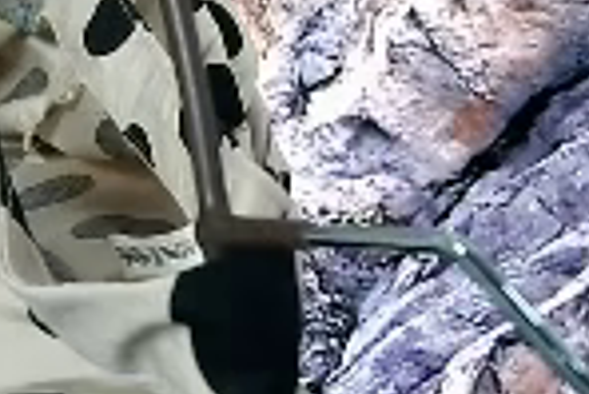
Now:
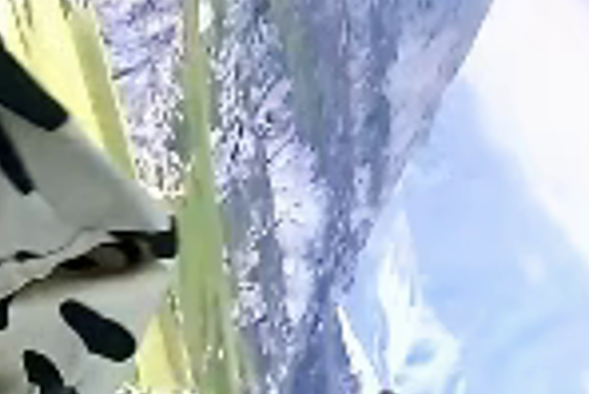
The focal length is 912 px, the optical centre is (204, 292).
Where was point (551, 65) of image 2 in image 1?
out of view
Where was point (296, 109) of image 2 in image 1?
out of view
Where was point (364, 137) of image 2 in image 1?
out of view
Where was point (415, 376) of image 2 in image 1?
out of view
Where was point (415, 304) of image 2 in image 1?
out of view
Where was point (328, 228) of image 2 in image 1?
out of view
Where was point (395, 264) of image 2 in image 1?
out of view
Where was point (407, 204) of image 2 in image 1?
out of view
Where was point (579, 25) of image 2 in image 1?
out of view
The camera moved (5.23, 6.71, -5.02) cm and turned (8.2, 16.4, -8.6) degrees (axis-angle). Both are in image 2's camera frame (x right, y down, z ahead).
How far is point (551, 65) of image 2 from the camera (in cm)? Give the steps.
Match in image 1: out of view, so can't triangulate
Depth: about 59.8 cm
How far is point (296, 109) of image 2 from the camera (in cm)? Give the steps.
Match in image 1: out of view, so can't triangulate
Depth: about 56.0 cm
